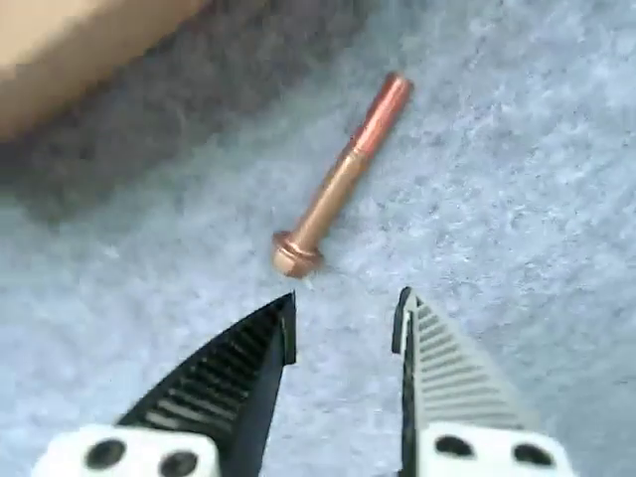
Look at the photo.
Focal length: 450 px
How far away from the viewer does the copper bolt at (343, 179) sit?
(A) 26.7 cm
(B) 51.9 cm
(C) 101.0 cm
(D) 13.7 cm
D
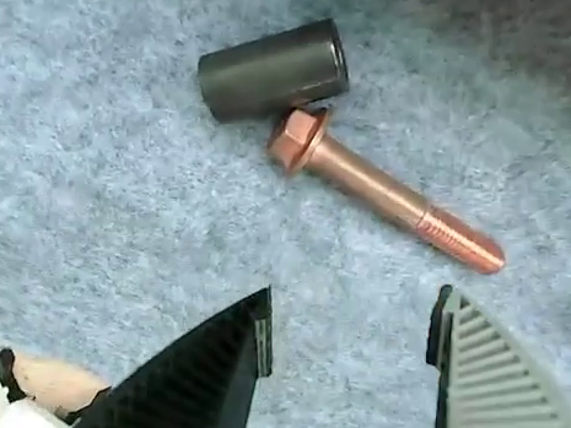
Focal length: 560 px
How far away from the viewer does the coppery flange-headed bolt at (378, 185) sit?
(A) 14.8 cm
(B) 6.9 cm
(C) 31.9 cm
A
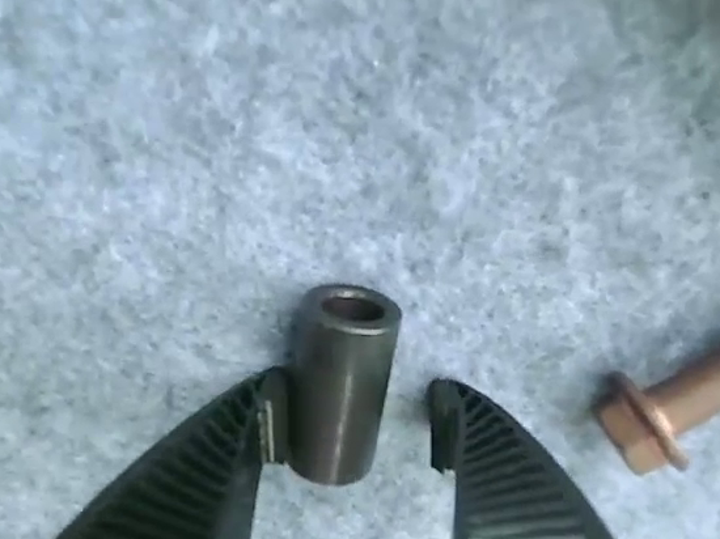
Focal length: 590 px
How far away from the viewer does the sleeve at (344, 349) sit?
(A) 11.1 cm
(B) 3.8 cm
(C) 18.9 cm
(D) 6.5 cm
A
